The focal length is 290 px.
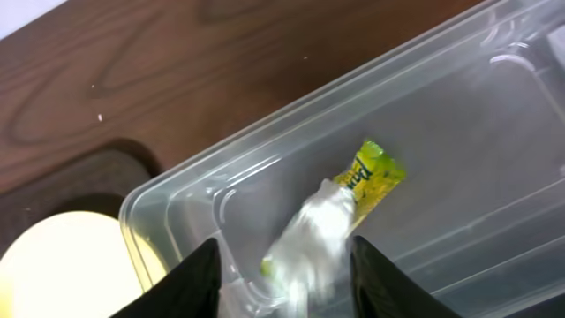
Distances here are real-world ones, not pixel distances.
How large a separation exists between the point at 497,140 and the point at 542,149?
32mm

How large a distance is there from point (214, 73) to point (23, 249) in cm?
24.5

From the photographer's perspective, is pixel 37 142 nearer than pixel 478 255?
No

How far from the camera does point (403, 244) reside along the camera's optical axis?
228 millimetres

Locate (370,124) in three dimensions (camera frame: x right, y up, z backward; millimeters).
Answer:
(76, 27, -239)

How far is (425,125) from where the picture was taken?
0.231 m

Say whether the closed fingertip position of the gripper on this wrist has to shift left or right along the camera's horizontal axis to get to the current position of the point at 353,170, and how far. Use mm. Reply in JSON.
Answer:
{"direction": "right", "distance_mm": 57}

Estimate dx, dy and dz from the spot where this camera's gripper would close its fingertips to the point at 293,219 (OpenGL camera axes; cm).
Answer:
(1.1, -1.3, -12.8)

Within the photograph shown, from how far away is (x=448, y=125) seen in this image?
8.98 inches

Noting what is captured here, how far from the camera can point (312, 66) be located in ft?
0.835

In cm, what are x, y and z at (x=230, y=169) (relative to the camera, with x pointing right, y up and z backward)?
(-4.4, -1.0, -25.8)

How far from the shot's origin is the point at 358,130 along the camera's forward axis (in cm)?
24.1

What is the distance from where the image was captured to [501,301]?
0.215 meters

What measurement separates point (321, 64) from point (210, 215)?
0.167 m

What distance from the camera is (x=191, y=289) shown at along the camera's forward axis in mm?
67

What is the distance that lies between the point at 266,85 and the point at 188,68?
0.259 ft

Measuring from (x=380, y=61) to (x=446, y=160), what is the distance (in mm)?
98

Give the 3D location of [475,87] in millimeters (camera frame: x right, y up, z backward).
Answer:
(156, 56, -226)

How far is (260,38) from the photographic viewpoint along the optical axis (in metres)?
0.265

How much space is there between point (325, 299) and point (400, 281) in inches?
7.31

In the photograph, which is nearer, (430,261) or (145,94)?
(430,261)

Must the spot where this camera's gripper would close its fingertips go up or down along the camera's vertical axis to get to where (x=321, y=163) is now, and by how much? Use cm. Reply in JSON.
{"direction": "up", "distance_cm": 3.0}

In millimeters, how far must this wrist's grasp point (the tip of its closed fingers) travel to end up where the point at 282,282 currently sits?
131

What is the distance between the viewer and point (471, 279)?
21.9 cm
